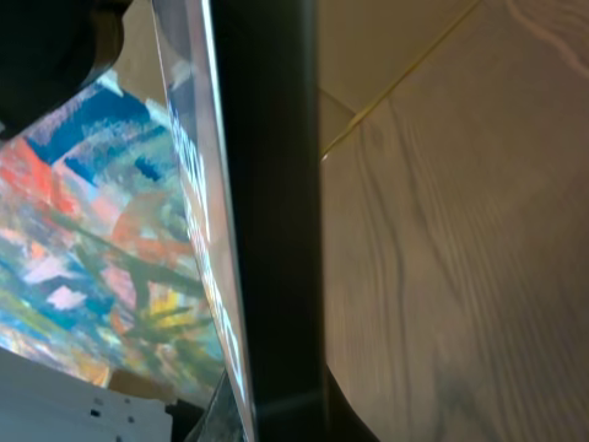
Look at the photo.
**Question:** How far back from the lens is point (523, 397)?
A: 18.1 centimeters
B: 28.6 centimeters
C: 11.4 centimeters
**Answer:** B: 28.6 centimeters

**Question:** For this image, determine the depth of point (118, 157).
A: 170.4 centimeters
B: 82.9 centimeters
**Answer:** B: 82.9 centimeters

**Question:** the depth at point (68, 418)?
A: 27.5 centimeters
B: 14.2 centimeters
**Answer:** A: 27.5 centimeters

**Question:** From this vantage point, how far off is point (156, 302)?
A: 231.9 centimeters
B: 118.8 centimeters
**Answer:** B: 118.8 centimeters

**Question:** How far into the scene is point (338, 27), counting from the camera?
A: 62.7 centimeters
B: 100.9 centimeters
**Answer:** A: 62.7 centimeters

